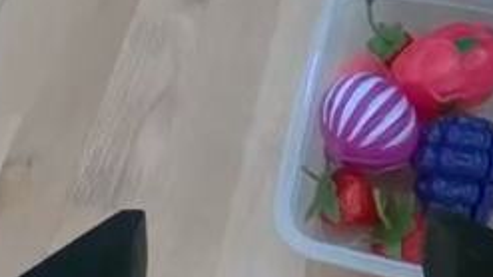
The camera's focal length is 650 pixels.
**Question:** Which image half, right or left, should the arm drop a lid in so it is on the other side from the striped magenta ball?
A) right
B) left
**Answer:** B

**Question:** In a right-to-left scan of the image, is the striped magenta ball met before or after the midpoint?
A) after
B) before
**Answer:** B

